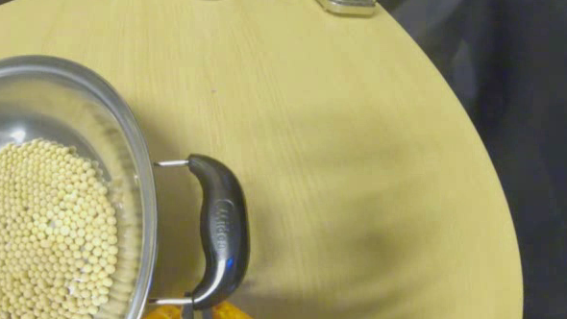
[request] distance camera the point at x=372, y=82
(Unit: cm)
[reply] 29.5 centimeters
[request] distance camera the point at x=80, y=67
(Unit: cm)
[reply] 16.2 centimeters
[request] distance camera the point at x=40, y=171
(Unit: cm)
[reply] 18.5 centimeters
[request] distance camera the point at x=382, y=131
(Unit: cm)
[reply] 26.4 centimeters
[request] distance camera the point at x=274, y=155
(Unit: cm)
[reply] 23.4 centimeters
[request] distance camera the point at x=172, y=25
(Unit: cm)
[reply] 30.2 centimeters
